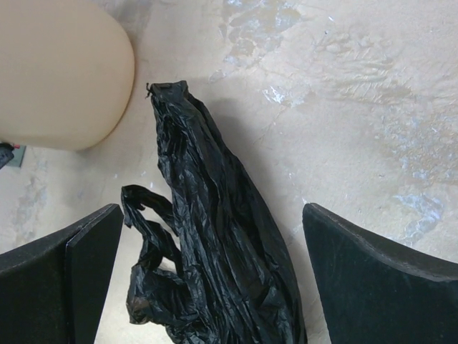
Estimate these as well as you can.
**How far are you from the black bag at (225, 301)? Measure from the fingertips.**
about 9.6 centimeters

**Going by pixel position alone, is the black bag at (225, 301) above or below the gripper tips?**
below

